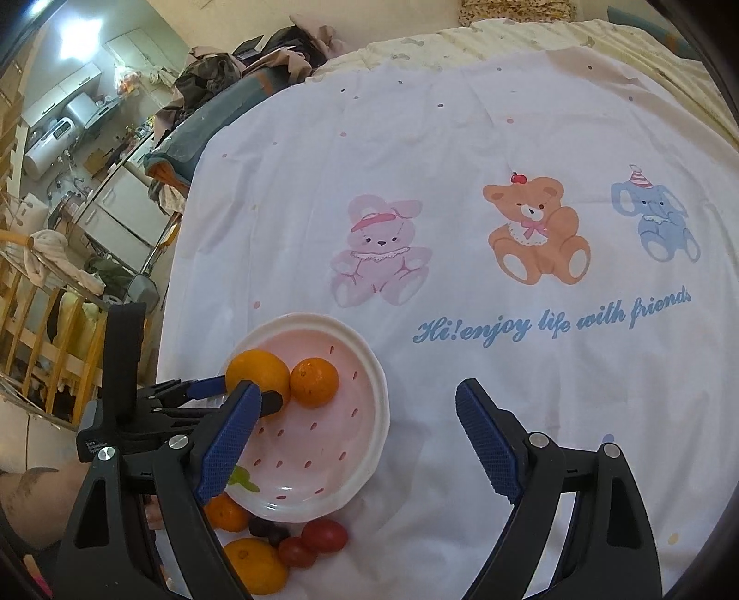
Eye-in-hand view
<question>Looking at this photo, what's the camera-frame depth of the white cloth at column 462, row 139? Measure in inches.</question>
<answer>12.6</answer>
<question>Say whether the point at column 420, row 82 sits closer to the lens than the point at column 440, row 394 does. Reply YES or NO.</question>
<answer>NO</answer>
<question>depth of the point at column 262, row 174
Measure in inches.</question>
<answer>17.8</answer>
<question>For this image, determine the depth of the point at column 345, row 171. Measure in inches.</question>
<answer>14.7</answer>
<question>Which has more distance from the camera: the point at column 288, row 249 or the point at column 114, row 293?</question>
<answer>point at column 114, row 293</answer>
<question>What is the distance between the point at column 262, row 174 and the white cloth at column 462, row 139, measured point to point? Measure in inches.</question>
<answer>13.4</answer>
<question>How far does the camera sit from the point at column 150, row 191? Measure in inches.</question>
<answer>26.9</answer>
